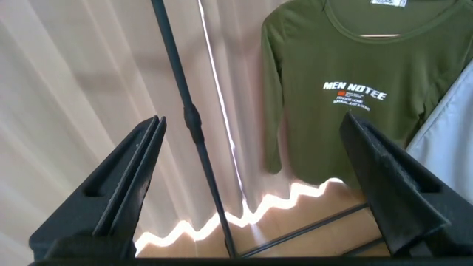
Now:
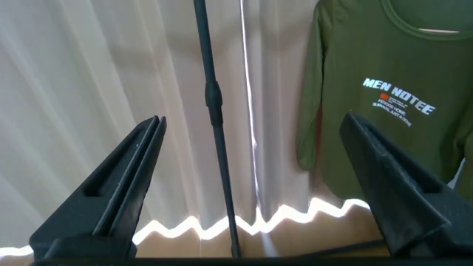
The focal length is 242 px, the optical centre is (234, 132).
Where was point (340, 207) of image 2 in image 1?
[318, 187]
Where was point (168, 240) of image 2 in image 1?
[164, 249]
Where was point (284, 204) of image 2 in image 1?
[267, 193]
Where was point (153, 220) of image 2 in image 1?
[145, 232]
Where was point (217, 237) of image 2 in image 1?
[210, 235]
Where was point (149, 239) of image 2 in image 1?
[144, 250]
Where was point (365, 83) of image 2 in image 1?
[325, 87]
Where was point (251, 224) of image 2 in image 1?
[240, 217]
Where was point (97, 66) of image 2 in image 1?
[65, 94]
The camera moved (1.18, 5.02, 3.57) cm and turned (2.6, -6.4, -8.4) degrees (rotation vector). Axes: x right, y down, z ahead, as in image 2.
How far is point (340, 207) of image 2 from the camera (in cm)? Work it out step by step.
Match in image 1: (318, 187)
Lens distortion: small
Corrected for the turn = (318, 187) rotated by (-2.6, 6.4, 8.4) degrees = (340, 216)
Parallax in y = 216 - 207 = 9 px, too small to triangulate
Depth ~ 106.6 cm
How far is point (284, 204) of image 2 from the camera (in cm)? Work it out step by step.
Match in image 1: (267, 193)
Lens distortion: small
Corrected for the turn = (267, 193) rotated by (-2.6, 6.4, 8.4) degrees = (285, 212)
Parallax in y = 212 - 204 = 8 px, too small to triangulate
Depth ~ 101.3 cm
